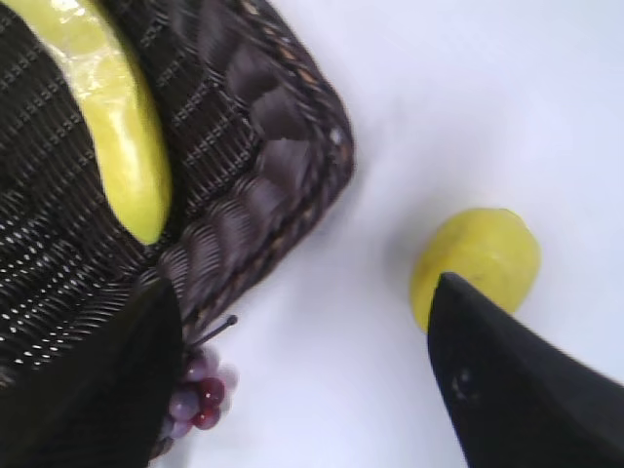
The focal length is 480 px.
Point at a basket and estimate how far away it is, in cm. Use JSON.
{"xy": [263, 146], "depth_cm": 25.8}
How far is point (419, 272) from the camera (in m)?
0.267
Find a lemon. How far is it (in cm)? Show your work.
Location: (479, 255)
Edges: (412, 278), (541, 250)
Apparent size = sqrt((541 - 412)**2 + (278 - 250)**2) = 132 px
True size ~ 7.3 cm
Distance = focal length * true size / apparent size = 480 * 7.3 / 132 = 26.5 cm
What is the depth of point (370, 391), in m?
0.320
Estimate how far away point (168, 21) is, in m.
0.247
